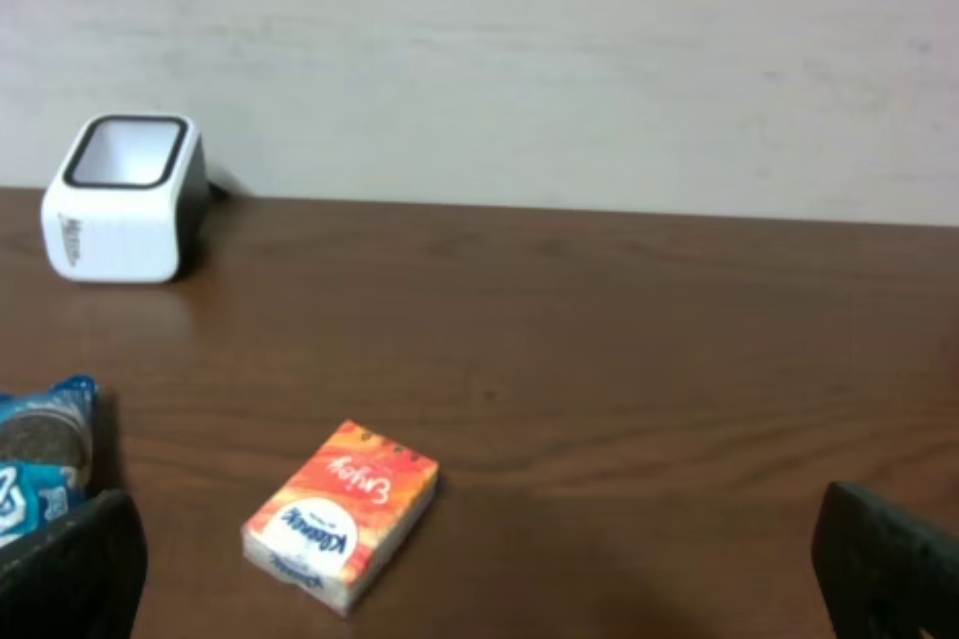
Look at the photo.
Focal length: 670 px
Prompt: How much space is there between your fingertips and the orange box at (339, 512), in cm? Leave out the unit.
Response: 18.7

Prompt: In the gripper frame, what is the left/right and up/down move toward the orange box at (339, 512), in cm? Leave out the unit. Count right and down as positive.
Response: (-5.2, 11.5)

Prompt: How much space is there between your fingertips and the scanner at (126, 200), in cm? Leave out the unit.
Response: 41.1

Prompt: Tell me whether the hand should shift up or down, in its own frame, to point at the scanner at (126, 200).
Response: down

